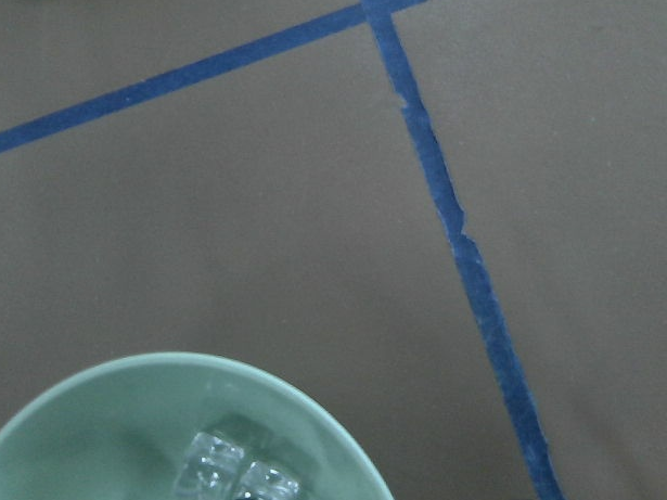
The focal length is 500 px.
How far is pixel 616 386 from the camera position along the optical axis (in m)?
0.174

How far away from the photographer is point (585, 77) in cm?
19.4

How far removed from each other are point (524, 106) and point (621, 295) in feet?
0.261

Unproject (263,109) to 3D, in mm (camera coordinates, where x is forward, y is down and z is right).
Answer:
(210, -59, -29)

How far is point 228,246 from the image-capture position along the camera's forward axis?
201 millimetres

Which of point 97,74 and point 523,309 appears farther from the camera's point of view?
point 97,74

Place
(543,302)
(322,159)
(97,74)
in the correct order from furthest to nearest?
(97,74), (322,159), (543,302)

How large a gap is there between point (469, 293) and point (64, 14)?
220 millimetres

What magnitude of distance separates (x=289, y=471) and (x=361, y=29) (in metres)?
0.176

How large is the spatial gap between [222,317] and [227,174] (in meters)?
0.059

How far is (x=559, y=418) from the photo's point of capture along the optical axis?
17.4cm

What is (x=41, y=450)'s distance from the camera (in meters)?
0.148

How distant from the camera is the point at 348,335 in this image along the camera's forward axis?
0.189 m

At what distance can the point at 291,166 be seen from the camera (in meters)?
0.204

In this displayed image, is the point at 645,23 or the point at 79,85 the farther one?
the point at 79,85

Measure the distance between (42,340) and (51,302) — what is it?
0.016m

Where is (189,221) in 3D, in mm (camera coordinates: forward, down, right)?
(205, -12, -59)

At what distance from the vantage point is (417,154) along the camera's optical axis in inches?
7.78

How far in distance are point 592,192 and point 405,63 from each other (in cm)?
8.9

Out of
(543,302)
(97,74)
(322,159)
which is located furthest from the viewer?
(97,74)

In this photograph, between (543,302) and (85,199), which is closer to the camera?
(543,302)

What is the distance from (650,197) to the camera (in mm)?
183

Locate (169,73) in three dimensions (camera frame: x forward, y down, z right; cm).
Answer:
(21.9, -7.7, -7.1)
